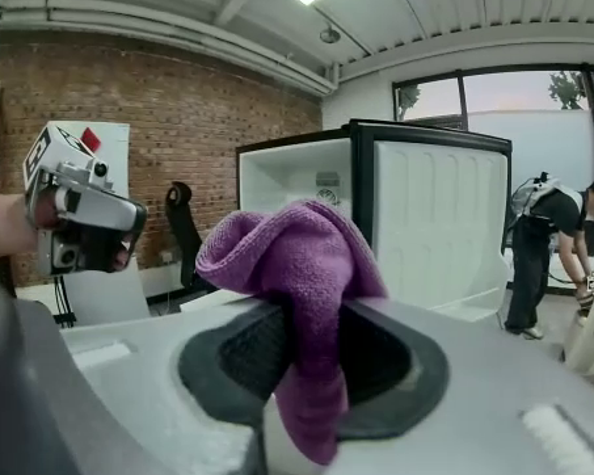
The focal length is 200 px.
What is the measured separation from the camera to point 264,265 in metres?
0.104

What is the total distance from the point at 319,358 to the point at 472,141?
17.57 inches

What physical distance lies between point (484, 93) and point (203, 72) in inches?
119.70

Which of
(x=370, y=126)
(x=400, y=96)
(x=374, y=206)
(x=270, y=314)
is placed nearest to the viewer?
(x=270, y=314)

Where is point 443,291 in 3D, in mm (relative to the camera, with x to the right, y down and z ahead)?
(319, 134, 376)

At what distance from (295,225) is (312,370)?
0.080 m

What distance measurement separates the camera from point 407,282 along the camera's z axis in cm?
36.5

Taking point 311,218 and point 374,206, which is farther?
point 374,206

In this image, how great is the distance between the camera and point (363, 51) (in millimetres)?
1658

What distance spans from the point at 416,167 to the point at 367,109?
8.208 feet

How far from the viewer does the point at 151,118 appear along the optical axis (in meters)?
1.312

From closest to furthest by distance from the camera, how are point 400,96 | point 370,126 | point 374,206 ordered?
point 370,126, point 374,206, point 400,96

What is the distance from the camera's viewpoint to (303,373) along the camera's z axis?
104 millimetres

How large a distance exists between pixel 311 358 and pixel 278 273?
0.162 feet

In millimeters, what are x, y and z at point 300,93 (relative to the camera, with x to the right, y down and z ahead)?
(22, -1955, 2260)

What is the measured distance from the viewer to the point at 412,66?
153.0cm

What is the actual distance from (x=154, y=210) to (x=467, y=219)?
2048mm

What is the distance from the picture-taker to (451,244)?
0.343 metres

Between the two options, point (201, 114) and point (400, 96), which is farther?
point (400, 96)

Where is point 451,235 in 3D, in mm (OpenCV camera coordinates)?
(313, 8, 338)

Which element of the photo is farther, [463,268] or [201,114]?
[201,114]

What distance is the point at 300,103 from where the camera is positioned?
7.551 feet

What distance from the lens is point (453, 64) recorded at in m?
1.274
